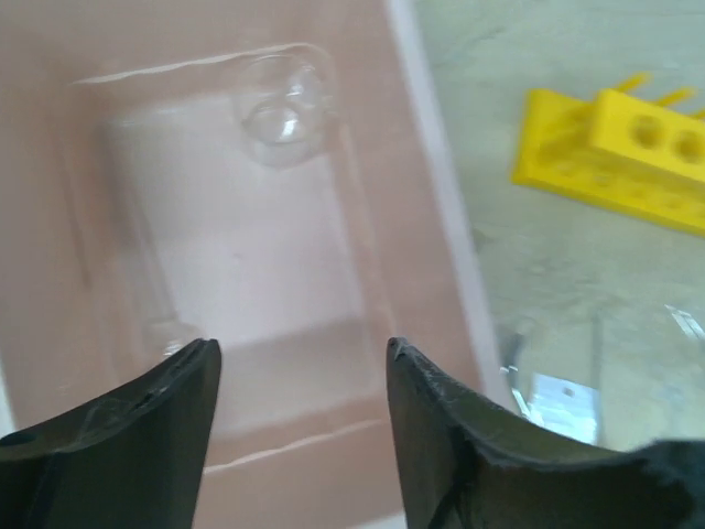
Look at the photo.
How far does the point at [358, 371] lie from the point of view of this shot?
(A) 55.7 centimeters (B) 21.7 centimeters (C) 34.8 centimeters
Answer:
C
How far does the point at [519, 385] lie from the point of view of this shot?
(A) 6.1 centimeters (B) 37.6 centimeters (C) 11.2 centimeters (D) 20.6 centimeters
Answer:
B
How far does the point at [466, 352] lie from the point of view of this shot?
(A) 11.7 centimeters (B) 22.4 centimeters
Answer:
B
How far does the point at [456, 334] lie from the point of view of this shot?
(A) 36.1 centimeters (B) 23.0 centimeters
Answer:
B
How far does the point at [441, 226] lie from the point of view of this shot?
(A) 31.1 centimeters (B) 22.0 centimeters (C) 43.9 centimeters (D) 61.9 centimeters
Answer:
B
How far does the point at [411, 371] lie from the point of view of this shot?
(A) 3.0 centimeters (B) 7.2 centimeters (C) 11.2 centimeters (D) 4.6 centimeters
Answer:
C
